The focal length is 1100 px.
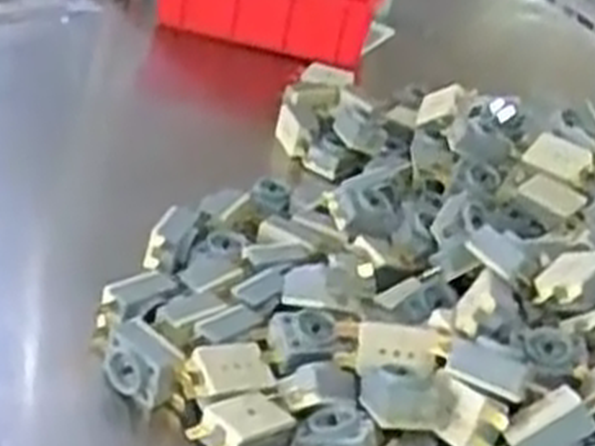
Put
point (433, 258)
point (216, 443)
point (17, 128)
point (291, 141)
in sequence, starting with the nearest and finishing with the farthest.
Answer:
point (216, 443)
point (433, 258)
point (291, 141)
point (17, 128)

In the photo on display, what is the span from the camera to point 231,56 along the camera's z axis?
1.003m

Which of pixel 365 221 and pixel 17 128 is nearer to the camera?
pixel 365 221

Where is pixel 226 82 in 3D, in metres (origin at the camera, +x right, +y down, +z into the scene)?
(-0.066, -0.131, 1.019)

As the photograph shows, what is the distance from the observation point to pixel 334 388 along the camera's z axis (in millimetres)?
540

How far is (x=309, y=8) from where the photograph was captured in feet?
3.245

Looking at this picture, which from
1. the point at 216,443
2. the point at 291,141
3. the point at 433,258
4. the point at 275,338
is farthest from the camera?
the point at 291,141

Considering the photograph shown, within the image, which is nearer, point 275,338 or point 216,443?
point 216,443

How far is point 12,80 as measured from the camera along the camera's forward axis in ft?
3.204

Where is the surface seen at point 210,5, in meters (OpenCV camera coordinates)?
(-0.079, -0.197, 0.986)

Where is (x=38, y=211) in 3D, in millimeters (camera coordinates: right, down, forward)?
(-242, -11, 1021)

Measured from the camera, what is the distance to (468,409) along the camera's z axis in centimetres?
51.6

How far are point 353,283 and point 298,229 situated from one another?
0.299ft

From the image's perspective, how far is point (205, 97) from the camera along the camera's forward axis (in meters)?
1.034

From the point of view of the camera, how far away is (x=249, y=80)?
1.018 m

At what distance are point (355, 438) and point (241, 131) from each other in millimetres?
568

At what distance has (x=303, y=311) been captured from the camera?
0.571 metres

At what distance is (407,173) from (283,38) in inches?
10.26

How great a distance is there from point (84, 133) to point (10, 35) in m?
0.115

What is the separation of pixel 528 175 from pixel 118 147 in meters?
0.441

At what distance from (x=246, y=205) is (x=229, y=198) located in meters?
0.024

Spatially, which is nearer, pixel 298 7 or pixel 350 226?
pixel 350 226

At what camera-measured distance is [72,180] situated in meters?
1.028
